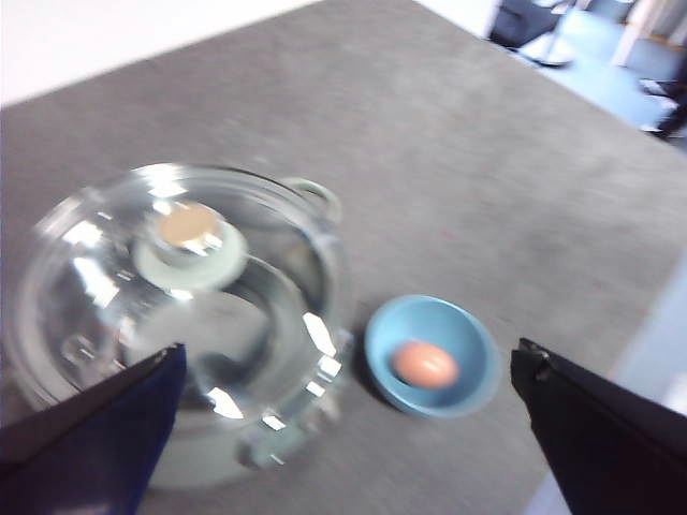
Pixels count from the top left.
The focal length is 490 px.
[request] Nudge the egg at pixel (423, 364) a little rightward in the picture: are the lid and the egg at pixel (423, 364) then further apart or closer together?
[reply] Further apart
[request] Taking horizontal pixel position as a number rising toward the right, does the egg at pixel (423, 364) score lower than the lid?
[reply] No
